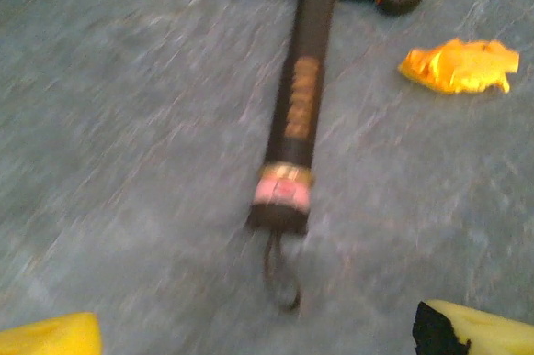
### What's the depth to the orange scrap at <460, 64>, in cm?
18.4 cm

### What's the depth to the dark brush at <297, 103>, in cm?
18.1 cm

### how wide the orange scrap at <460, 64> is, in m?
0.028 m

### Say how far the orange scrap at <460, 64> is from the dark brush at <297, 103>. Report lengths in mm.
88 mm

